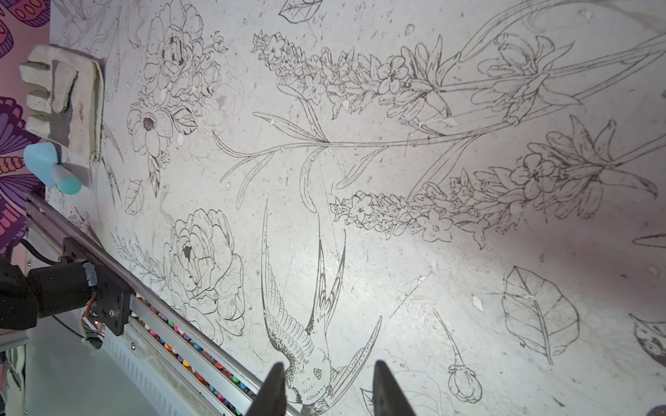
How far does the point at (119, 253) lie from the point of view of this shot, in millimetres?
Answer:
about 384 millimetres
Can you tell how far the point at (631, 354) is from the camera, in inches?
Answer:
about 5.4 inches
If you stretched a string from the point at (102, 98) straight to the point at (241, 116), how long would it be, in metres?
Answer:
about 0.275 metres
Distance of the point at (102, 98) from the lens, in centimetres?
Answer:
about 38.8 centimetres
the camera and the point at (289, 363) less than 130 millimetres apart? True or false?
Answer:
false
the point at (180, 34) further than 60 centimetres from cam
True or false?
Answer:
false
